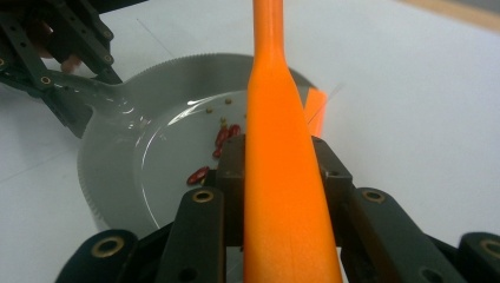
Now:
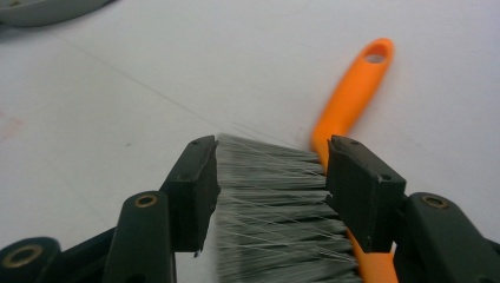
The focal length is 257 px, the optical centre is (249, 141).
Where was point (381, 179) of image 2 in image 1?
on the gripper
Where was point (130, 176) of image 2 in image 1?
out of view
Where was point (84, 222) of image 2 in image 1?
out of view
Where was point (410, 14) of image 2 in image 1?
out of view
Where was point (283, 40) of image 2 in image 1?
out of view
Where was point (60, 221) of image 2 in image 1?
out of view
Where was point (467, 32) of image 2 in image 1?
out of view
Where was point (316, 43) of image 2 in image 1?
out of view
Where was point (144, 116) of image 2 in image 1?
out of view
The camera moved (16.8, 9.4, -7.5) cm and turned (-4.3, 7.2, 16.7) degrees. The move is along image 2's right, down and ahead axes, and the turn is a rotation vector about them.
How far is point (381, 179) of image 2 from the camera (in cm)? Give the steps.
Match in image 1: it moves with the camera, so can't triangulate
Depth ~ 6.8 cm
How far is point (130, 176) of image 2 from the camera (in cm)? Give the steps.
Match in image 1: out of view, so can't triangulate
Depth ~ 17.2 cm
